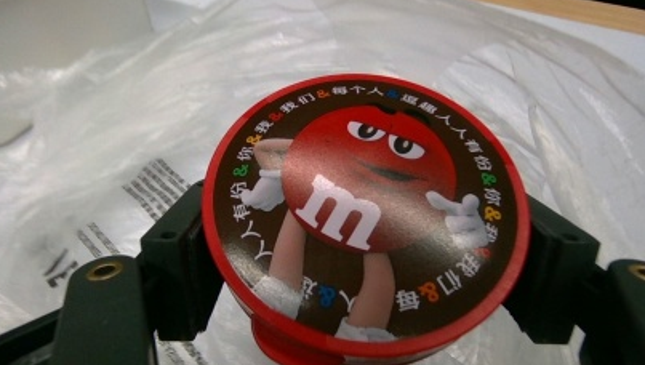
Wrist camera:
Input: What's the depth to the surface at <186, 16>?
Output: ~32.1 cm.
Input: What's the depth to the round red-lidded candy tub seen at <365, 208>?
Output: ~7.1 cm.
Input: What's the depth to the surface at <106, 252>?
Output: ~17.7 cm.
Input: What's the depth to the surface at <472, 39>?
Output: ~29.7 cm.
